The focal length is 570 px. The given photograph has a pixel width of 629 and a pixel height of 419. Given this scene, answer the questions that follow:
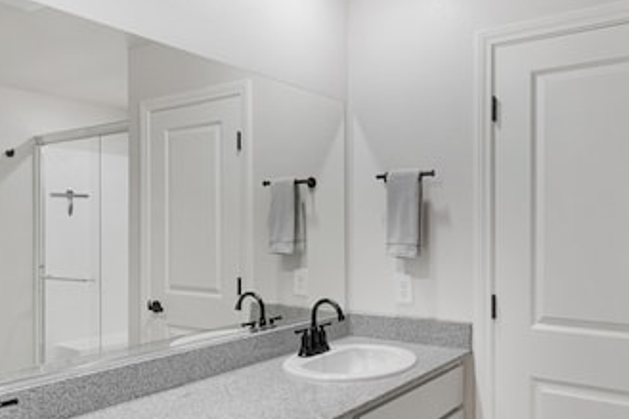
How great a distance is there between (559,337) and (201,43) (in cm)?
164

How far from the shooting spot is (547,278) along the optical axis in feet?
6.79

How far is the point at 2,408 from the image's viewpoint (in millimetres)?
1402

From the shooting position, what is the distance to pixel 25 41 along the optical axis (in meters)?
1.56

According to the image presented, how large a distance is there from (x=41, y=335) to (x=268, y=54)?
4.26 feet

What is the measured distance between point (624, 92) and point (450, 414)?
132 cm

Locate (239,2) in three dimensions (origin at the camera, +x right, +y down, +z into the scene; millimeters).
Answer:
(-269, -763, 2155)

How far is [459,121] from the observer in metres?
2.28

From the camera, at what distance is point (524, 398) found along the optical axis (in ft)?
6.93

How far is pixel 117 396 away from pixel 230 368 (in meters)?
0.45

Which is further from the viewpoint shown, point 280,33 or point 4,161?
point 280,33

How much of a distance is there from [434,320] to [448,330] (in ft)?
0.23

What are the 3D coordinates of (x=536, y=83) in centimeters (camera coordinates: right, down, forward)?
(84, -47, 211)

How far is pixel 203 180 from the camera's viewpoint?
2039 mm

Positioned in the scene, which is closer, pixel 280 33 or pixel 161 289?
pixel 161 289

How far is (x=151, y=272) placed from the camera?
6.15ft

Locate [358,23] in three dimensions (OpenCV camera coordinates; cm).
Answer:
(21, -85, 263)

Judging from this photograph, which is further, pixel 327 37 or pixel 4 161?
pixel 327 37

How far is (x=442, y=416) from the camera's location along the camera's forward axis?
2.09 m

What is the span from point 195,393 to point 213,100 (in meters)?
0.98

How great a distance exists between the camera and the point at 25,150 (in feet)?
5.22

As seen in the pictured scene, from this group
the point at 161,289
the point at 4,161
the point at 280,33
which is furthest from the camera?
the point at 280,33

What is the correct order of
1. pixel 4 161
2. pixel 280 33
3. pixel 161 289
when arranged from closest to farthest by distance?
pixel 4 161 < pixel 161 289 < pixel 280 33
